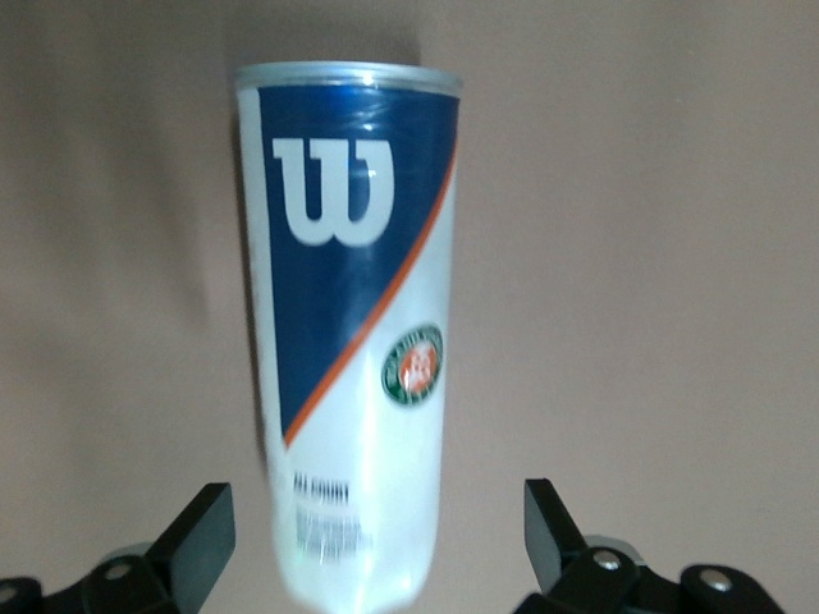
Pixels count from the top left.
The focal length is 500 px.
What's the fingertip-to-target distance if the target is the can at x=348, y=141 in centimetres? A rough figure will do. 11
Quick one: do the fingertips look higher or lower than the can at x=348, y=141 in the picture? lower
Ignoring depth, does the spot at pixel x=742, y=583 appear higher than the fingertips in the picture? no
